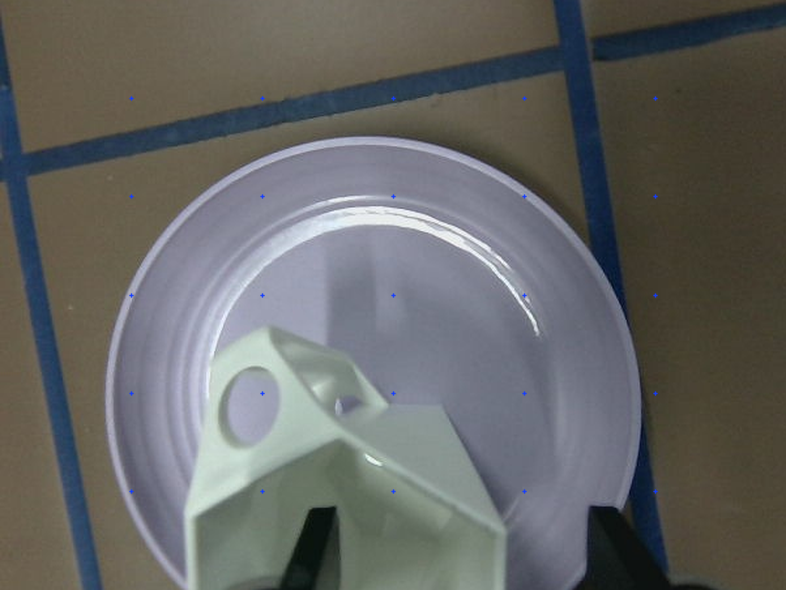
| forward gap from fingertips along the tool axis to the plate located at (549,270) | 6.7 centimeters |
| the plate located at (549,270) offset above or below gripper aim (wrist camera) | 6.6 centimeters up |
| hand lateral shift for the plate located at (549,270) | 3.4 centimeters to the right |
